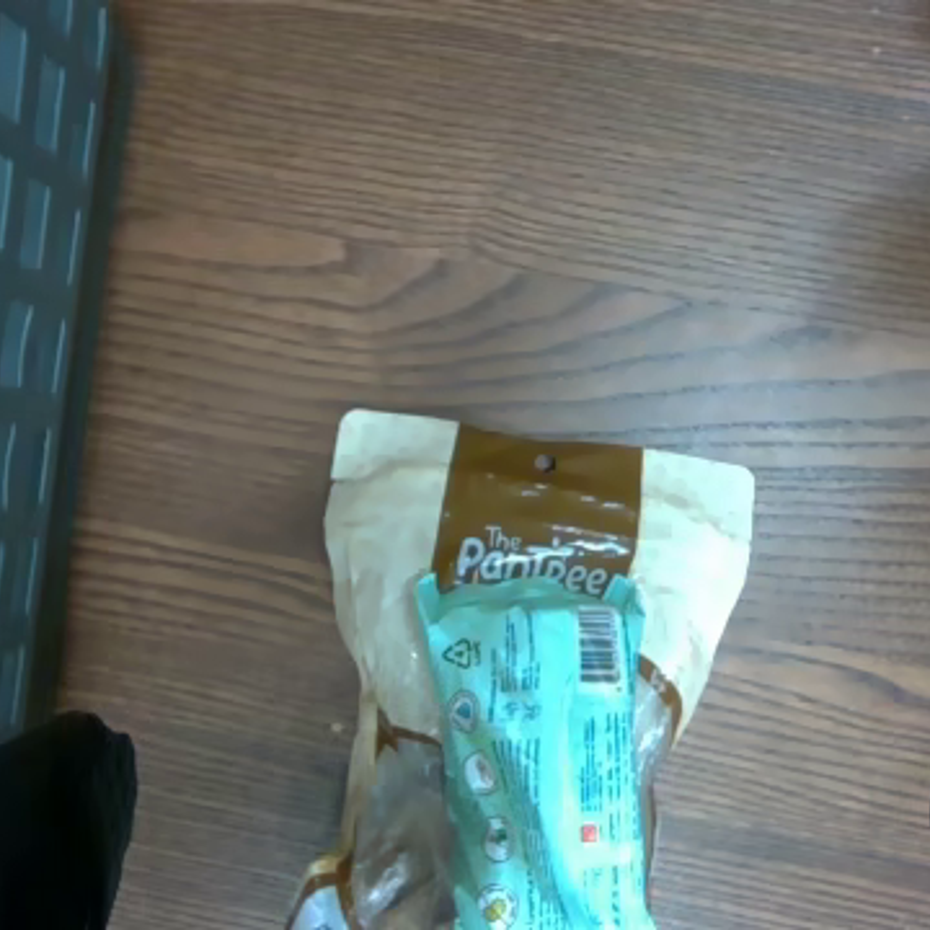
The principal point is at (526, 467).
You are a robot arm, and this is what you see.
**Question:** how far is the teal packet from the camera along each axis (x forward, y right, z up)? give three numbers in centimeters.
**Answer:** (26.5, 1.2, -9.0)

